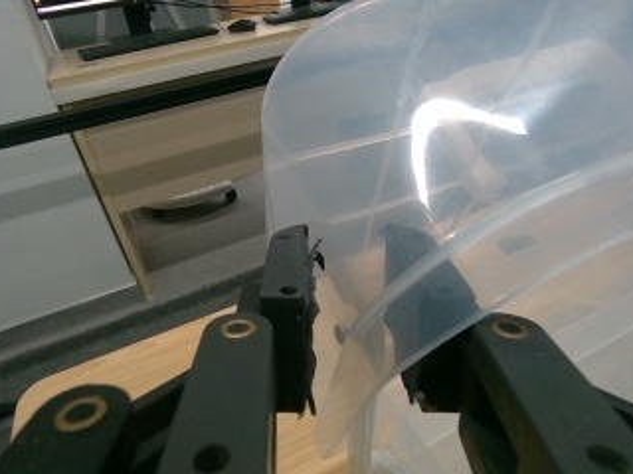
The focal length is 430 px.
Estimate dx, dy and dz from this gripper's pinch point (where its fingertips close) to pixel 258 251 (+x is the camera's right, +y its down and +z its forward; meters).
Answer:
(-0.227, 0.049, 1.506)

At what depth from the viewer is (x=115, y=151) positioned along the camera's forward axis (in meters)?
1.225

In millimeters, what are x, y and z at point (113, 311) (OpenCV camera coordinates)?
(-677, 248, 1410)

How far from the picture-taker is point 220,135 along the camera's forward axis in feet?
4.404

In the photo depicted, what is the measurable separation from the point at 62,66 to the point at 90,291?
26.80 inches

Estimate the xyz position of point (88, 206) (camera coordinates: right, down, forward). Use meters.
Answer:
(-0.668, -0.089, 1.230)

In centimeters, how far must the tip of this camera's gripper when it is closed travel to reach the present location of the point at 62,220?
132.6

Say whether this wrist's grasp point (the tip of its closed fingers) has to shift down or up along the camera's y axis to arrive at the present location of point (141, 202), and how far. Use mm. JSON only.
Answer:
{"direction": "up", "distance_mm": 115}

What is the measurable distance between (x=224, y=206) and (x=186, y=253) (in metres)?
0.355

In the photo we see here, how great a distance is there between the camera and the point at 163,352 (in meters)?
0.423

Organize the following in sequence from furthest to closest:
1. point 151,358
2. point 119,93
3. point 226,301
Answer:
point 226,301
point 119,93
point 151,358

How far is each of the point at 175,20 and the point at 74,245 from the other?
118.4 centimetres

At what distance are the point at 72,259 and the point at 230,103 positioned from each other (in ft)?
2.226

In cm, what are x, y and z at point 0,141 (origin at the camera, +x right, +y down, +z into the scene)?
(-61.2, -18.6, 80.8)

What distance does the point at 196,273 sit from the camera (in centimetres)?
154.8

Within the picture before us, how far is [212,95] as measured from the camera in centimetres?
96.6

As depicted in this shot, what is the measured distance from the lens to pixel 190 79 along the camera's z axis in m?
1.195

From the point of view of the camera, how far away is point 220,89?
37.98 inches

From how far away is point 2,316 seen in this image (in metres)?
1.261

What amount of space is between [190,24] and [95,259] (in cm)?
118.1

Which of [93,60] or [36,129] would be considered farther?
[93,60]

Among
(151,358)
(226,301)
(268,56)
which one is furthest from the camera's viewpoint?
(226,301)

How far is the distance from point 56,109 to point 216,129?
0.437 meters

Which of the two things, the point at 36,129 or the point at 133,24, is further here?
the point at 133,24

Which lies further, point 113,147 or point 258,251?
point 258,251

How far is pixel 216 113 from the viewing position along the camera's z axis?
1.312 metres
